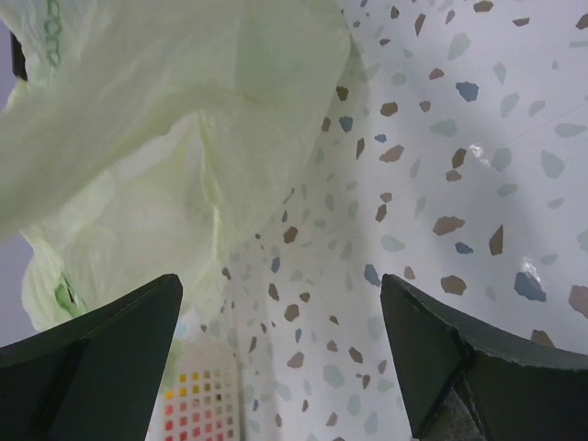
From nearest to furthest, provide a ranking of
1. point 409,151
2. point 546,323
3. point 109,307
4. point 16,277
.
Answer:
point 109,307 < point 546,323 < point 409,151 < point 16,277

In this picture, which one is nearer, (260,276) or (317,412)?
(317,412)

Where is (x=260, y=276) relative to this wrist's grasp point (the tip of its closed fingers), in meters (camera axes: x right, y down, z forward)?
(-0.031, 0.028, 0.209)

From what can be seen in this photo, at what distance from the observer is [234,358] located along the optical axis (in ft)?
1.182

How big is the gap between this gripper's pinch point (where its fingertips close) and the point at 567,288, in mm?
155

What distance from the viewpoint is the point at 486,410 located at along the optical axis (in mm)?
69

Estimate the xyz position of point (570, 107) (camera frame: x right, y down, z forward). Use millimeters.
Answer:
(153, -66, 200)

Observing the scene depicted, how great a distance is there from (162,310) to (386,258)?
17.7 centimetres

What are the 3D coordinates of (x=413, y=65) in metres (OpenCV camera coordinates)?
(0.089, -0.123, 0.276)

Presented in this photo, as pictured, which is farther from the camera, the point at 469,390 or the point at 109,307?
the point at 109,307

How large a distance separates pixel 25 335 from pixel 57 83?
1.474ft

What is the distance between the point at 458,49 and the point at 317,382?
27.3 cm

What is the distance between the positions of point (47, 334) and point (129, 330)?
20 mm

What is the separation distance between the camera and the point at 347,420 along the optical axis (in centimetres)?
26.2

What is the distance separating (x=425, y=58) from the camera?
27.0 centimetres

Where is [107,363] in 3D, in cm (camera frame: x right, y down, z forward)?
(-4.9, 3.6, 9.1)

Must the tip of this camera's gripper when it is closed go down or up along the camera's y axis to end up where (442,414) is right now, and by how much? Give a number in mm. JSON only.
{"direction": "down", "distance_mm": 24}

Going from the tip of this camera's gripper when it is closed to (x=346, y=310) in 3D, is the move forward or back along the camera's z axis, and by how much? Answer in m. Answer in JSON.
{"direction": "forward", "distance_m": 0.132}

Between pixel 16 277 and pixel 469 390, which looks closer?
pixel 469 390

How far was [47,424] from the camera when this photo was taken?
0.227 ft

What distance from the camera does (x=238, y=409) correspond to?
0.340 m

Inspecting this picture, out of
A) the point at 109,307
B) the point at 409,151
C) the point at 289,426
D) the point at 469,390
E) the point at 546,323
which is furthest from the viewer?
the point at 289,426

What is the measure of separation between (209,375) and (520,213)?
0.912 feet

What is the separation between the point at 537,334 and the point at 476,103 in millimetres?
148

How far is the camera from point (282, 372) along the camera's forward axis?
315 mm

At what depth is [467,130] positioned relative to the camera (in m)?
0.239

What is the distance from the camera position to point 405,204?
261 mm
